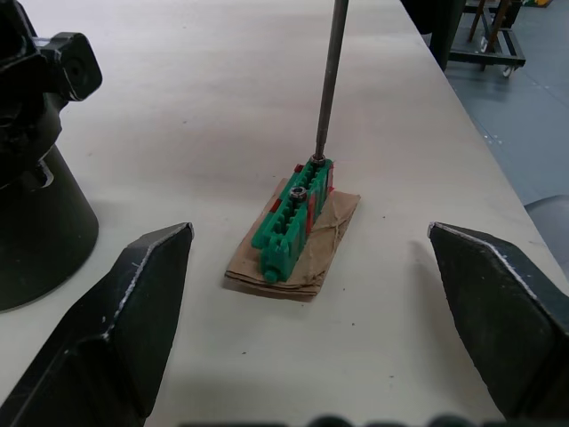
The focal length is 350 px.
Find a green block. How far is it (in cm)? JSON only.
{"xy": [283, 231], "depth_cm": 10.0}
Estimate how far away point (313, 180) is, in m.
0.11
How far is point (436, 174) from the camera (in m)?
0.13
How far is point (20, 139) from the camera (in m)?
0.07
